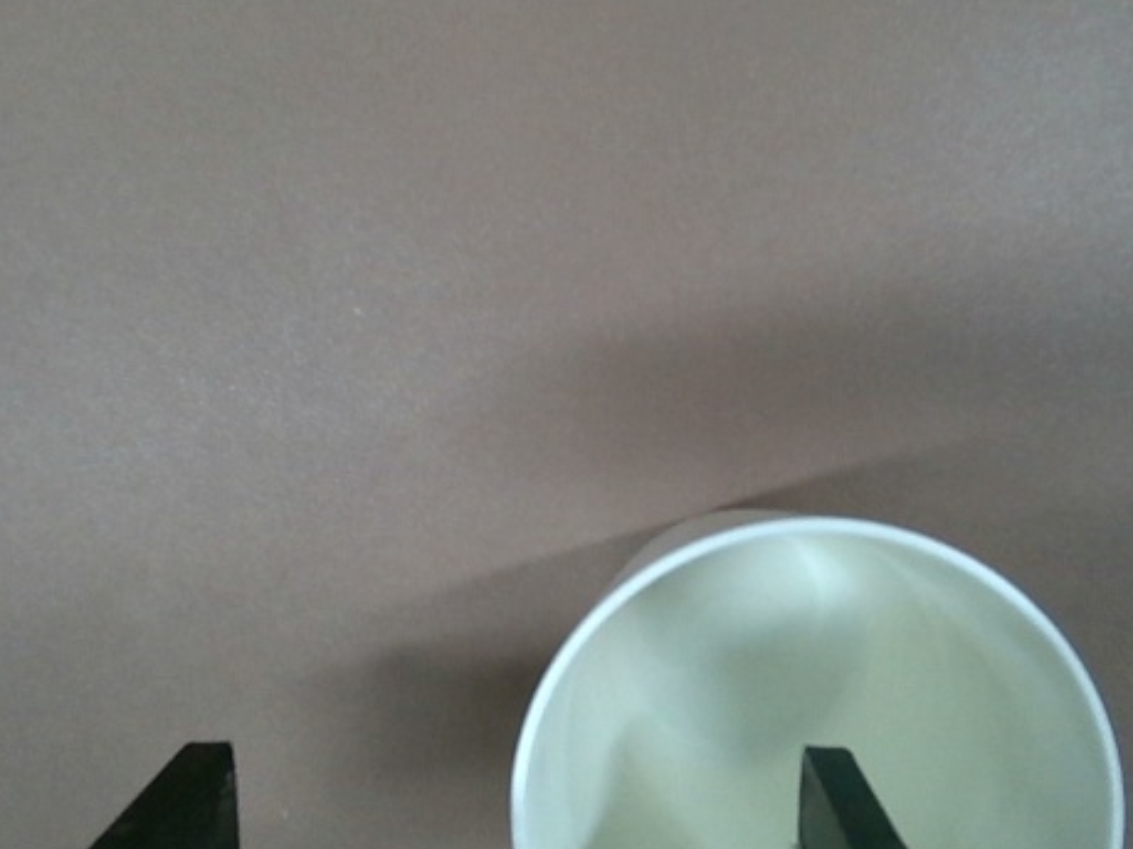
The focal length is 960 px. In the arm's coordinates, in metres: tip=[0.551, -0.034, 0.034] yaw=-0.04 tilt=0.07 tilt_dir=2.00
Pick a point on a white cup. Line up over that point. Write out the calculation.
White cup: at (754, 637)
Spot straight below the gripper: (518, 799)
Error right in the image ≈ 0.046 m
Error up in the image ≈ 0.019 m
Image right, in the arm's axes = (cos(yaw), sin(yaw)) = (cos(-0.04), sin(-0.04)) = (0.999, -0.040)
Image up, in the arm's axes = (-sin(yaw), cos(yaw)) = (0.040, 0.999)
Move = error right × image right + error up × image up = 0.046 × (0.999, -0.040) + 0.019 × (0.040, 0.999) = (0.047, 0.017) m
New position = tip + move = (0.551, -0.034) + (0.047, 0.017) = (0.598, -0.017) m
Length of the move = √(0.047² + 0.017²) = 0.050 m
Lined up already (within 0.02 m)? 0.050 ≥ 0.02, so no
